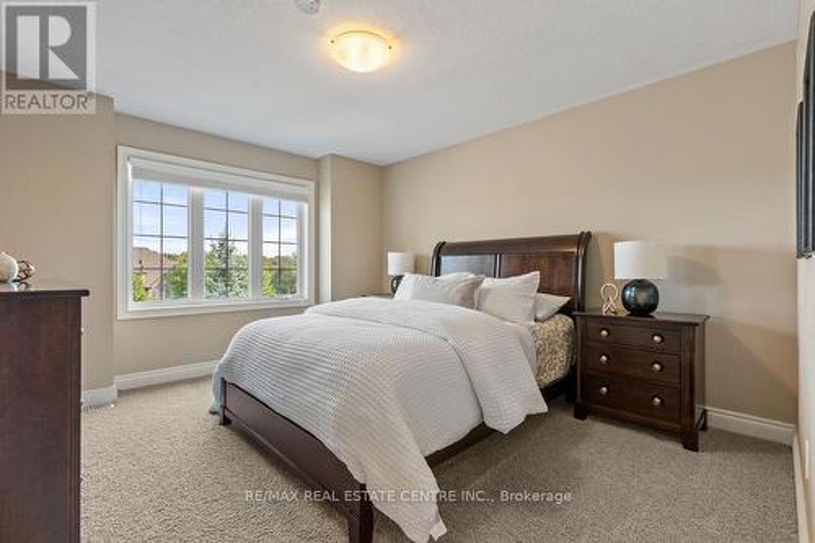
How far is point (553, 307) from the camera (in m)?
3.05
